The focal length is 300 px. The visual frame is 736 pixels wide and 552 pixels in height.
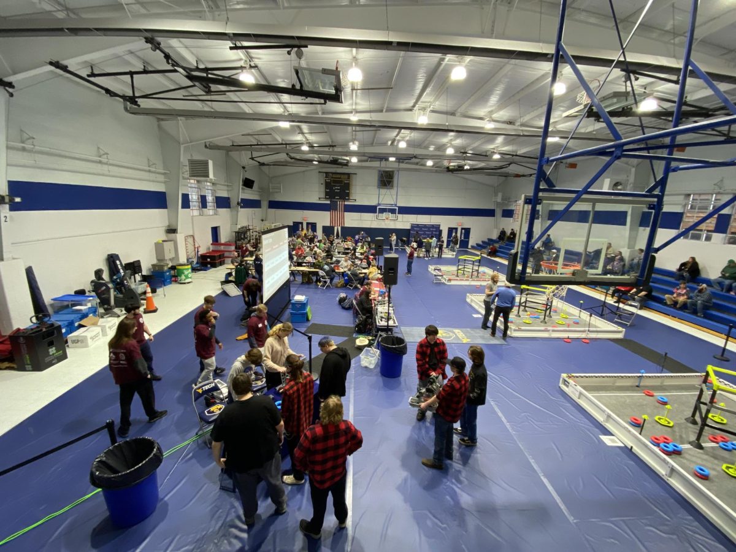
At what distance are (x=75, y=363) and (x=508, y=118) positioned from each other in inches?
581

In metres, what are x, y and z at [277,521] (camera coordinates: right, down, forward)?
(-0.97, 2.65, 3.19)

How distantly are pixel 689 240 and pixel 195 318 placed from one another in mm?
17039

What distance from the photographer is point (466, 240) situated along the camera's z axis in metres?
26.5

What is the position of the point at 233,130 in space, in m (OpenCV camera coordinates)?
(-5.82, -6.27, 12.82)

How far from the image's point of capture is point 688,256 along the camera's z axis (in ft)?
38.6

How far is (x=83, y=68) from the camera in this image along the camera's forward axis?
7.79 m

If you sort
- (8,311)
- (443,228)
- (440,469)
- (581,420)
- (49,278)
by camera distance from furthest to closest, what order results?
(443,228)
(49,278)
(8,311)
(581,420)
(440,469)

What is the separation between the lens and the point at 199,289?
11.5m

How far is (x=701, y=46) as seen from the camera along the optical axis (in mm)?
6324

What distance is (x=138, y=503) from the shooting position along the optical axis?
3.07 metres

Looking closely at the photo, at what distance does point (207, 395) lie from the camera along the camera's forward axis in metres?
4.57

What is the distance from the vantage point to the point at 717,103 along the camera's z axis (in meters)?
9.16

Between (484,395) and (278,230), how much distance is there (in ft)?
20.7

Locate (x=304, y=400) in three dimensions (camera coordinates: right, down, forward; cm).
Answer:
(-74, 144, 345)

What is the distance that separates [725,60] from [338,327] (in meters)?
10.7

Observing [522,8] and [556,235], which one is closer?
[556,235]

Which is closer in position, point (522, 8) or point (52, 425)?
point (52, 425)

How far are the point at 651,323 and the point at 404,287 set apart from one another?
328 inches

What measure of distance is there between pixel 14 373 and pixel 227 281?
6.72 metres

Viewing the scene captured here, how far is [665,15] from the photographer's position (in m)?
5.46

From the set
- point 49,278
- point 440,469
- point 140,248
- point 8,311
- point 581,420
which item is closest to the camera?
point 440,469
